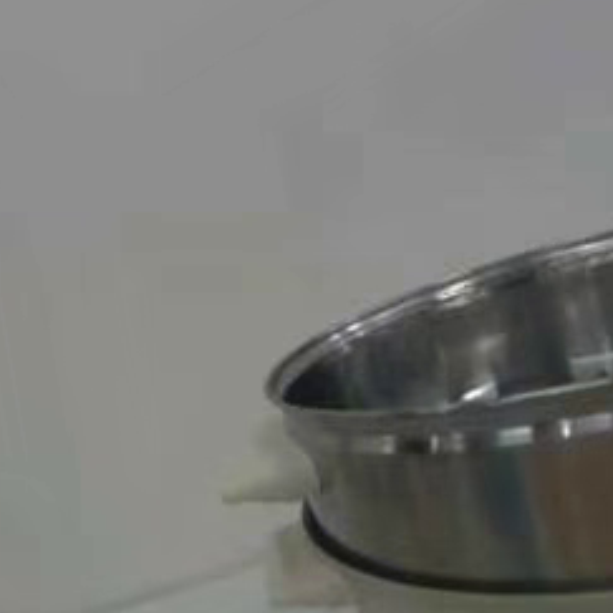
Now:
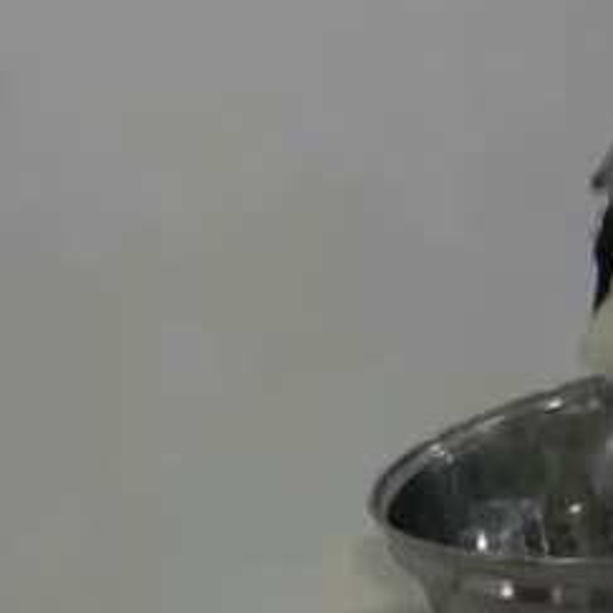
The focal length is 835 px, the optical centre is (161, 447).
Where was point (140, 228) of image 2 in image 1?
[57, 136]
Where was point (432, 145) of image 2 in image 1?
[346, 46]
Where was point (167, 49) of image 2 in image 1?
out of view
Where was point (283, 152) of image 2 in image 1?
[199, 55]
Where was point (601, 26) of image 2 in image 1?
out of view
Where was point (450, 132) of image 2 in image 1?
[363, 33]
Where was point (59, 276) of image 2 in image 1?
out of view
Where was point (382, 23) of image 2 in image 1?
out of view
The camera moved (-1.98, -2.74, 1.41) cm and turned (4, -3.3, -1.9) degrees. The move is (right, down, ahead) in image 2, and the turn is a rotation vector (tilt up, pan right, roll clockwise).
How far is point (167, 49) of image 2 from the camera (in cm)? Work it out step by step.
Same point in image 1: out of view, so can't triangulate
Depth ≈ 64.5 cm
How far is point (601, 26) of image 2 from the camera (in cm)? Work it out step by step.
Same point in image 1: out of view, so can't triangulate
Depth ≈ 62.4 cm
